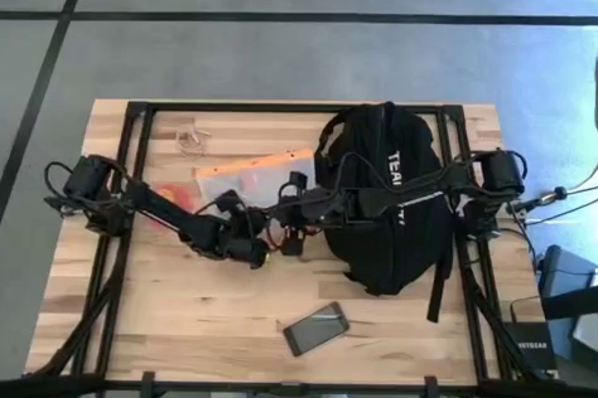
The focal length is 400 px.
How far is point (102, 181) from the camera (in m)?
0.70
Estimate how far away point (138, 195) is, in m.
0.70
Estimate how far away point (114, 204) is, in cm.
69.8
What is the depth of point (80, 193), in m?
0.68
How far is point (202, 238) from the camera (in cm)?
80.7
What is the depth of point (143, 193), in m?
0.71
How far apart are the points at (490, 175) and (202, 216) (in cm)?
54.5
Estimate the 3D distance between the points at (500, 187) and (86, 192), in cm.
70.1
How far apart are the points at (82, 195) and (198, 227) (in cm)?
22.0
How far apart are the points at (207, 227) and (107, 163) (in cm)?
22.7
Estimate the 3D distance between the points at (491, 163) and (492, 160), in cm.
0.5
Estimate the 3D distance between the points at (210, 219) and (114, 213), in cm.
25.0
